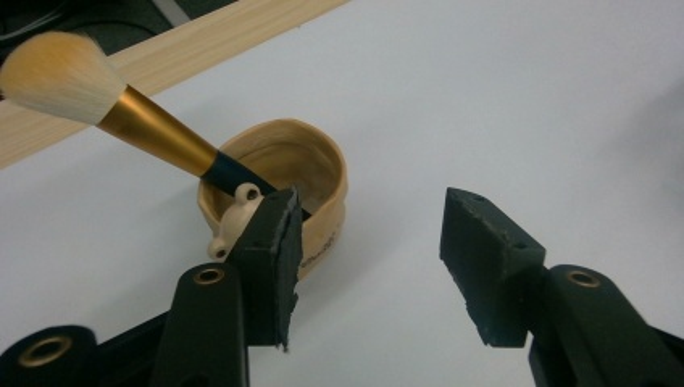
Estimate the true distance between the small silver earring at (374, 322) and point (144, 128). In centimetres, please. This photo doesn't show any small silver earring.
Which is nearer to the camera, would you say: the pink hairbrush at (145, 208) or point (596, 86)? I can't see the pink hairbrush here.
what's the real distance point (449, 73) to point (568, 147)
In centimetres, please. 12 centimeters.
